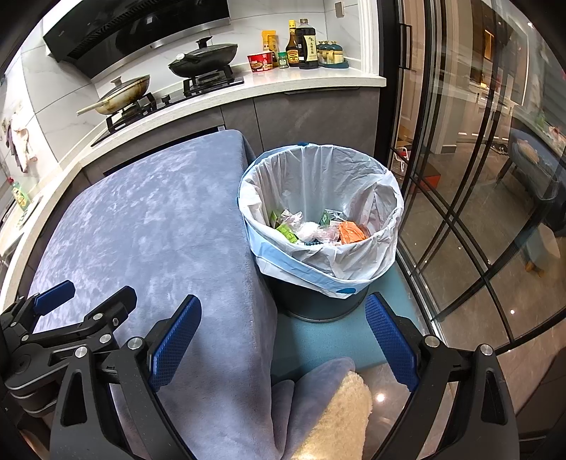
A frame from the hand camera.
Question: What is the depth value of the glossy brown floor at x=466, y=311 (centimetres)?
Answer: Around 72.0 centimetres.

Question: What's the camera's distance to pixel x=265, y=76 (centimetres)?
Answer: Around 71.6 centimetres.

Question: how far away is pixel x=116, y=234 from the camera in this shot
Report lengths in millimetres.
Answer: Around 316 millimetres.

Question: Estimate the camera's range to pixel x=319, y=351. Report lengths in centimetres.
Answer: Around 41.3 centimetres.

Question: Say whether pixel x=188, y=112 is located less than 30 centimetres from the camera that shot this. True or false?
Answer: False.

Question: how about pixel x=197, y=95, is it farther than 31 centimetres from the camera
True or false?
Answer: True.

